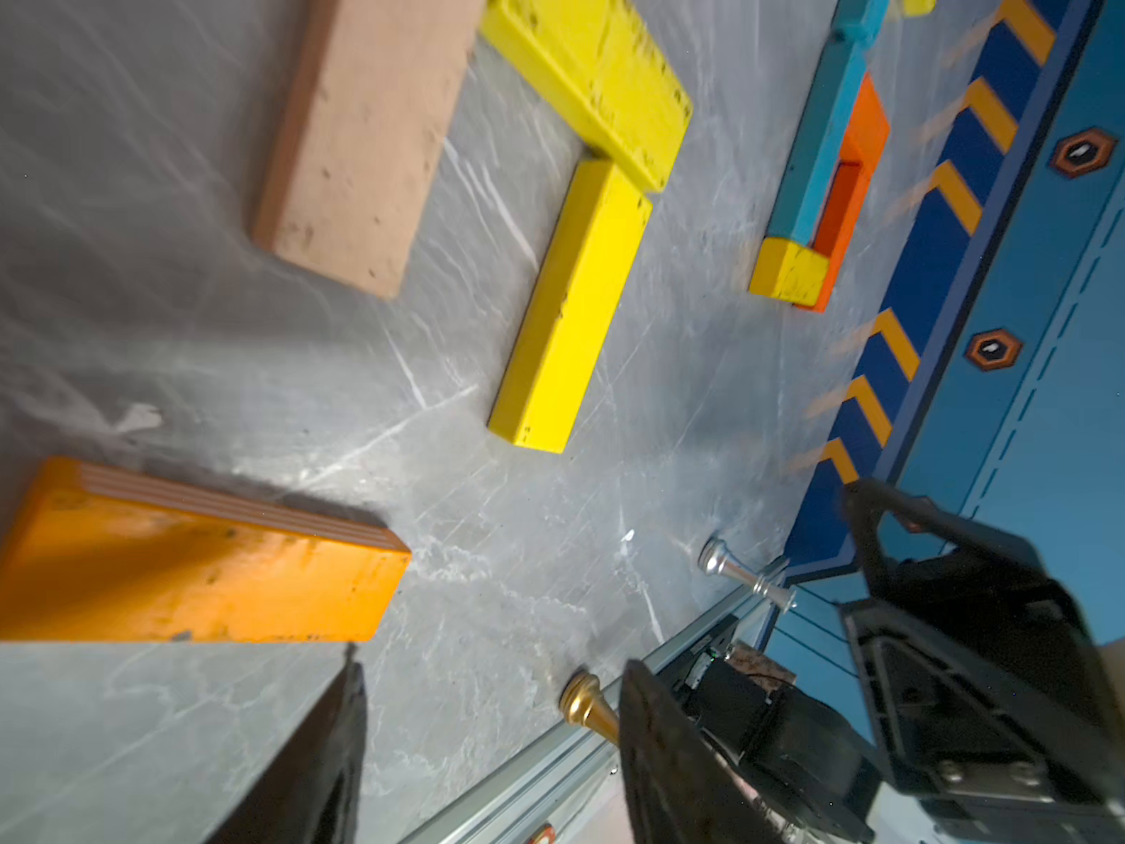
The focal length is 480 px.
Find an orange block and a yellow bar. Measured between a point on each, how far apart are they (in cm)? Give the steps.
Orange block: at (132, 557), depth ≈ 9.3 cm
Yellow bar: at (605, 214), depth ≈ 15.2 cm
Gap across the image ≈ 13.7 cm
Depth gap = 15.2 − 9.3 = 5.9 cm
Straight-line distance = √(gap across the image² + depth gap²) = √(13.7² + 5.9²) = 14.9 cm
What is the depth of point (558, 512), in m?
0.22
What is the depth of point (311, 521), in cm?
12.5
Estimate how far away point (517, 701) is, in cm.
24.8
